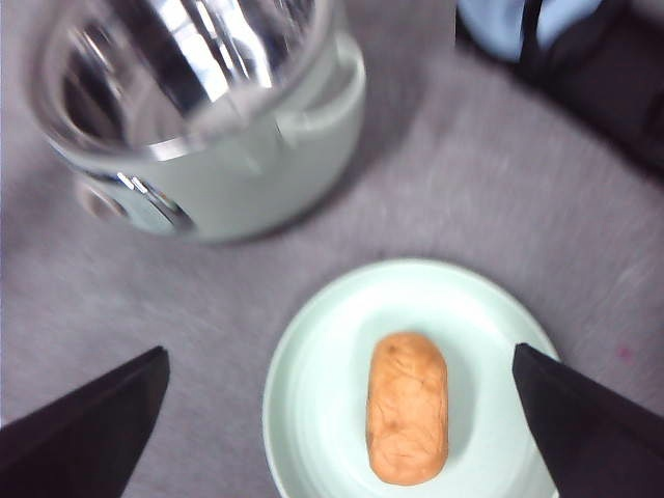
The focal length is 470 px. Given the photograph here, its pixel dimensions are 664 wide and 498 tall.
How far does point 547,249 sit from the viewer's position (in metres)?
0.360

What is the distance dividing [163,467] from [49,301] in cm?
19.5

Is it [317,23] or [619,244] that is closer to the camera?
[317,23]

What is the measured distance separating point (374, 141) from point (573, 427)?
14.59 inches

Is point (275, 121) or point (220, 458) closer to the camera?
point (275, 121)

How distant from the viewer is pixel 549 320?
338 mm

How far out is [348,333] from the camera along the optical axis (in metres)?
0.352

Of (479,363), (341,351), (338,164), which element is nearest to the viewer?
(479,363)

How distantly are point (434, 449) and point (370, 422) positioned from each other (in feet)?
0.128

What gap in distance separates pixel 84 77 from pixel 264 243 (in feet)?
0.648

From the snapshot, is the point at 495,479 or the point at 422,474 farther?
the point at 495,479

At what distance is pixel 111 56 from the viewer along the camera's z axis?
40.3 cm

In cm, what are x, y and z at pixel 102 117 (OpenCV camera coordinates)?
(-19.6, -10.7, 38.7)

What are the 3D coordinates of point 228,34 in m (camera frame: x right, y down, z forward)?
(-0.105, -0.198, 0.439)

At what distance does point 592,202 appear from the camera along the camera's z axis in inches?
14.48

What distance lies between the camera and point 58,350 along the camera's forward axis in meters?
0.407

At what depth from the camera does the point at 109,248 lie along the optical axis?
442 mm

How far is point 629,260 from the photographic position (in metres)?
0.344

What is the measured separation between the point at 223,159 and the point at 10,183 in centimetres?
34.2

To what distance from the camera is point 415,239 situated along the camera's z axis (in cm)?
38.5

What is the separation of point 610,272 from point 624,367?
0.069 meters

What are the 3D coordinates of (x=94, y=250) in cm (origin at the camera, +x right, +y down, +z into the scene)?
(-23.2, 0.3, 44.4)

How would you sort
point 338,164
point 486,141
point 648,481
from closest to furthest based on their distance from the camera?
point 648,481 → point 338,164 → point 486,141
